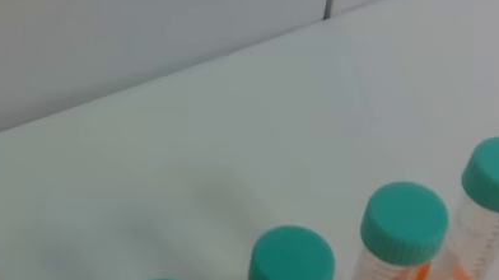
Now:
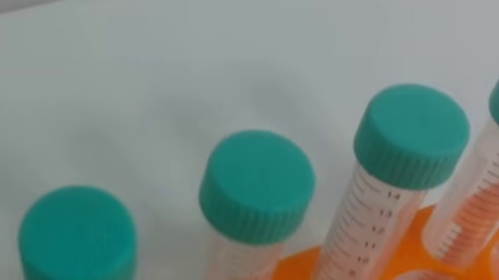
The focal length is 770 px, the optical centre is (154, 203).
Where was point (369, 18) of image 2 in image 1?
[300, 117]
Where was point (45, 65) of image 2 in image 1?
[12, 186]
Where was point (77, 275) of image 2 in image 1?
out of view
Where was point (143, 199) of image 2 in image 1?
out of view
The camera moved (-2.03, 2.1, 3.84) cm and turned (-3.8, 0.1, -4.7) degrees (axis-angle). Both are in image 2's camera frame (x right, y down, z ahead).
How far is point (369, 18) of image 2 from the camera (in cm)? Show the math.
Match in image 1: (300, 117)
Lens distortion: small
Corrected for the turn = (300, 117) rotated by (3.8, -0.1, 4.7) degrees = (309, 77)
Parallax in x = 309 - 369 = -60 px
Pixels from centre = 309 - 154 = 155 px
Depth = (focal length · move right - pixels from centre · move ahead) / parallax = (770 · (-2.03) - 155 · 3.84) / (-60) = (-1563.1 - 595.2) / (-60) = -2158.3 / (-60) = 36.0 cm
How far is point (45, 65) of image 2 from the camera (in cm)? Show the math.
Match in image 1: (12, 186)
Lens distortion: small
Corrected for the turn = (12, 186) rotated by (3.8, -0.1, 4.7) degrees = (14, 123)
Parallax in y = 123 - 65 = 58 px
Pixels from centre = 123 - 203 = -80 px
Depth = (focal length · move down - pixels from centre · move ahead) / parallax = (770 · 2.1 - (-80) · 3.84) / 58 = (1617 - (-307.2)) / 58 = 1924.2 / 58 = 33.2 cm
